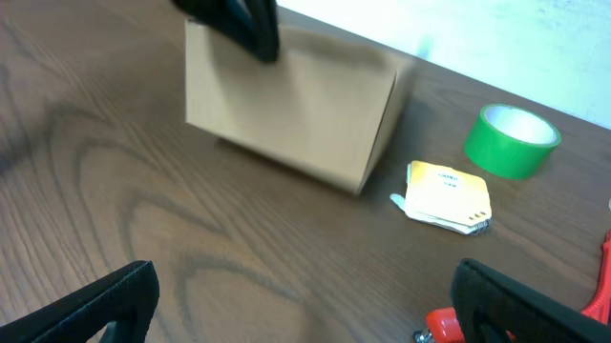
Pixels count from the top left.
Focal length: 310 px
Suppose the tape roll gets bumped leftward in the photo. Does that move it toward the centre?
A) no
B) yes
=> B)
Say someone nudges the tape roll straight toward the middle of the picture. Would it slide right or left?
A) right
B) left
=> B)
